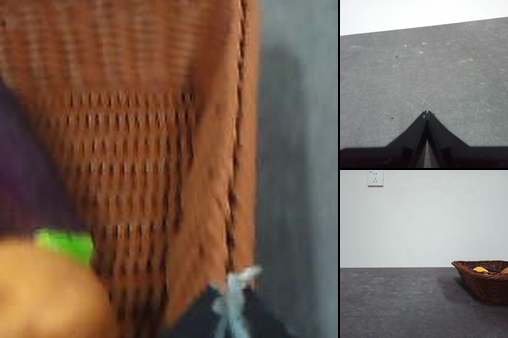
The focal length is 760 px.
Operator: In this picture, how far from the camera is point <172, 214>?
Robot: 32.3 cm
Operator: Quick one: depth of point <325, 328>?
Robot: 27.5 cm
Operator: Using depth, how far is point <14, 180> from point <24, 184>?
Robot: 0.4 cm
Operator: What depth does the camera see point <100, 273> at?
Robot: 30.3 cm
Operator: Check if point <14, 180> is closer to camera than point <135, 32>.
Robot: yes
